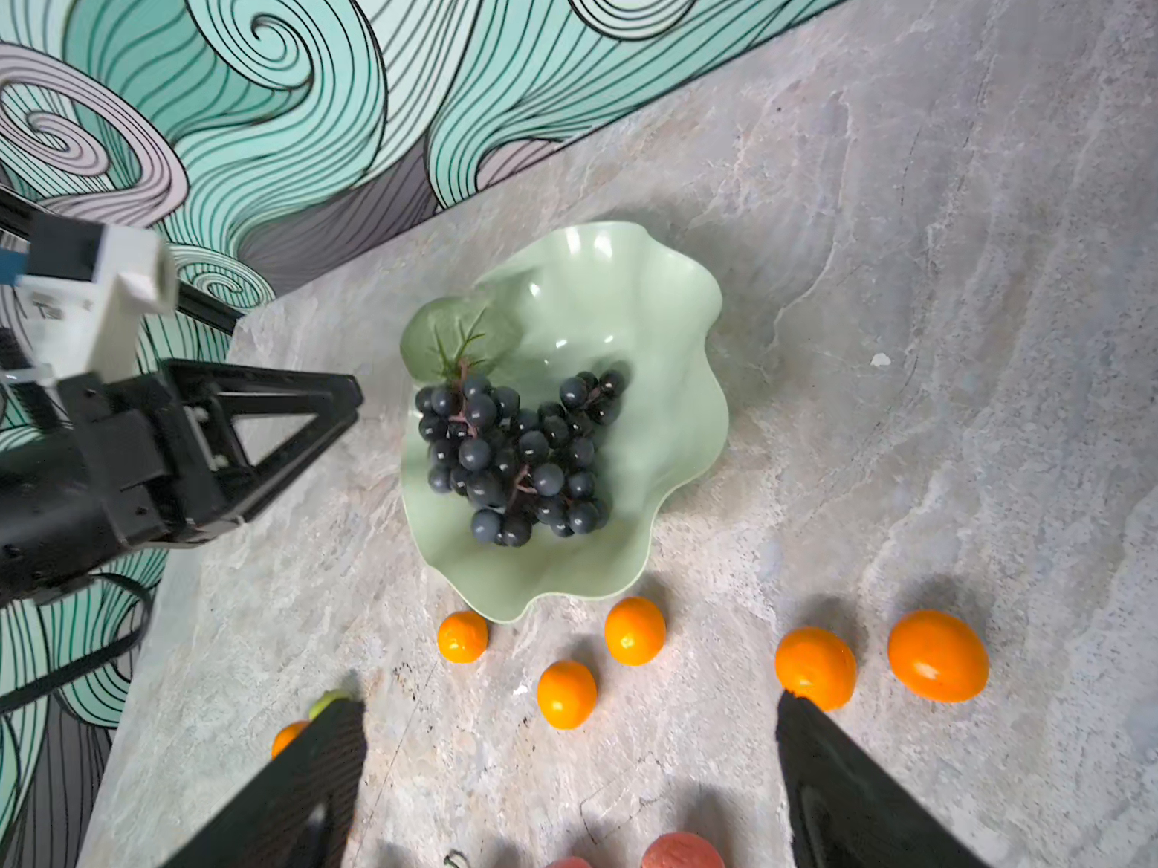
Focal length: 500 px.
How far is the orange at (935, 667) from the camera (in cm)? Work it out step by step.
Actual size ≈ 3.1 cm
Edge pixels: (925, 698), (952, 617)
Size in pixels = √((952 - 925)² + (698 - 617)²) = 85 px
Depth = focal length · actual size / size in pixels = 500 · 3.1 / 85 = 18.2 cm
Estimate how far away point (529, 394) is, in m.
0.372
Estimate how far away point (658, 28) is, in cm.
39.4
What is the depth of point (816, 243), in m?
0.297
